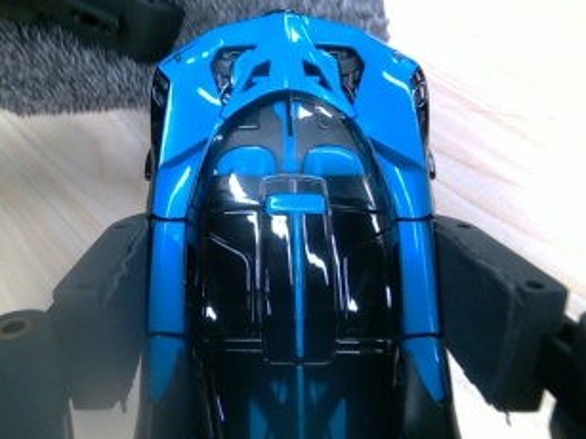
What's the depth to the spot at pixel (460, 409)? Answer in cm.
16.2
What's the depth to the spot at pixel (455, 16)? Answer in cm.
26.1
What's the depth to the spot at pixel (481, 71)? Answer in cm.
24.0
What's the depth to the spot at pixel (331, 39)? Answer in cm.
9.6
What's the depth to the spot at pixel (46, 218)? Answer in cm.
19.8
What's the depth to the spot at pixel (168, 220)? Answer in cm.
7.8
